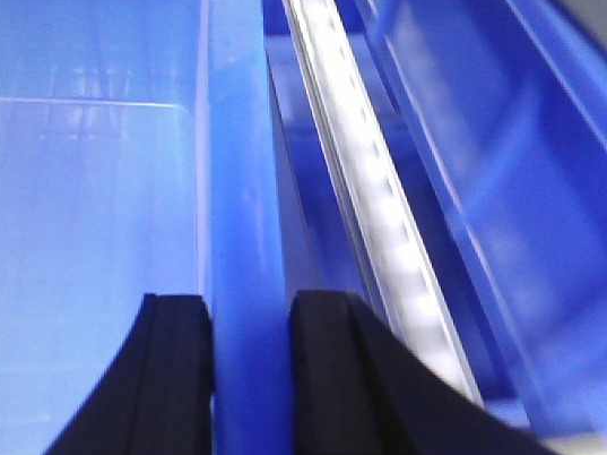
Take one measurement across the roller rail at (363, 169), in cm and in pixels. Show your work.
Actual size ≈ 4.9 cm
Opposite edges: (331, 181), (391, 159)
Apparent size = √((391 - 331)² + (181 - 159)²) = 64 px
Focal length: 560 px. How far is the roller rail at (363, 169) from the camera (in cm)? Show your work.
Distance = focal length × actual size / apparent size = 560 × 4.9 / 64 = 42.9 cm
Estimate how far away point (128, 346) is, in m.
0.09
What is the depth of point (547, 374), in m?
0.29
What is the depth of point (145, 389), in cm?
8.1
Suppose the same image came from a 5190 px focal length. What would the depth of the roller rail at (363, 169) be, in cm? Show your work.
Distance = focal length × actual size / apparent size = 5190 × 4.9 / 64 = 397.4 cm
